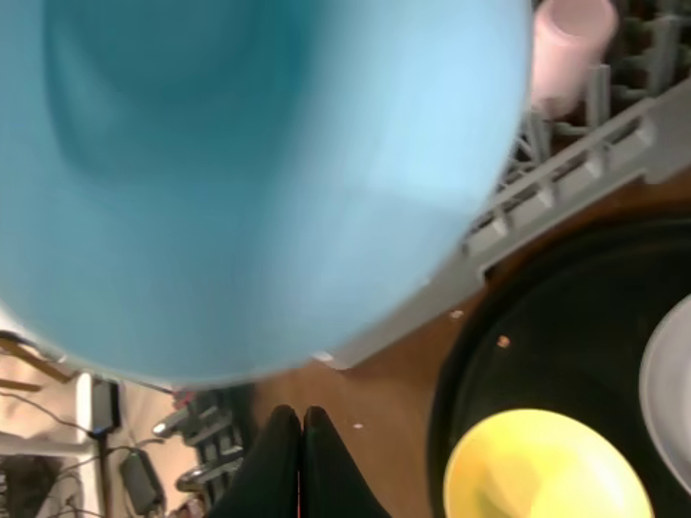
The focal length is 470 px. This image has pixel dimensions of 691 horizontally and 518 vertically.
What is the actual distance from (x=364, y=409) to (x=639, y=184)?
0.305 m

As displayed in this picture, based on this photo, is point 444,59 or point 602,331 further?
point 602,331

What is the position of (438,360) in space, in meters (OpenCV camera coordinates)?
(0.082, 0.091, 0.430)

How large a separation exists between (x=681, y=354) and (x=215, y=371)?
38.1cm

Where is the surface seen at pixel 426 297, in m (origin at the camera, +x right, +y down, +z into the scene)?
(0.069, 0.033, 0.414)

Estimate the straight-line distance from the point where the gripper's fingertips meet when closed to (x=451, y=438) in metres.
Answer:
0.333

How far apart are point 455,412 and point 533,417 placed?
0.249 feet

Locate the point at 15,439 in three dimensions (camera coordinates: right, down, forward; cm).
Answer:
(-121.3, 66.6, 158.8)

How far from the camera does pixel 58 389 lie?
189.3 cm

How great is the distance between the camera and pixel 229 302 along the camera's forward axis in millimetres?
79

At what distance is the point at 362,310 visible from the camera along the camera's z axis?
0.079 meters

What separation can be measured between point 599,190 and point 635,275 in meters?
0.072

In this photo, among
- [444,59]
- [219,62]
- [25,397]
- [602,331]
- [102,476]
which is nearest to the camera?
[444,59]

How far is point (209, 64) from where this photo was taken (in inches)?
4.30

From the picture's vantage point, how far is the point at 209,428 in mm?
469

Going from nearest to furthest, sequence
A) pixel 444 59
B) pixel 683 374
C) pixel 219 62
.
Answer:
pixel 444 59, pixel 219 62, pixel 683 374

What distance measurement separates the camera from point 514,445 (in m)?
0.356

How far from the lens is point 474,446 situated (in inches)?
13.87

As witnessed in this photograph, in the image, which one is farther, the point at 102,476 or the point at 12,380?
the point at 12,380

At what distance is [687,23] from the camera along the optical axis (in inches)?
16.57

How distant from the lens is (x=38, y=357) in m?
1.923

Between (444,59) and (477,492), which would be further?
(477,492)

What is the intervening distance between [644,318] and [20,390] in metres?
2.418

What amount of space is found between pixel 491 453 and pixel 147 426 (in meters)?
1.591

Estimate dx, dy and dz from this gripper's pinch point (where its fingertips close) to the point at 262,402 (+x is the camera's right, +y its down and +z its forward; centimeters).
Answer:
(-7.8, 11.7, 39.4)

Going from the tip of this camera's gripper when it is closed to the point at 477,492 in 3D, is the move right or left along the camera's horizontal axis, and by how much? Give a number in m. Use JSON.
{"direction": "right", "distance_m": 0.107}

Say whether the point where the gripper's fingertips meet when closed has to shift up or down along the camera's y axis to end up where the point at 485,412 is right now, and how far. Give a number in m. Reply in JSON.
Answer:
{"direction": "down", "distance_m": 0.090}
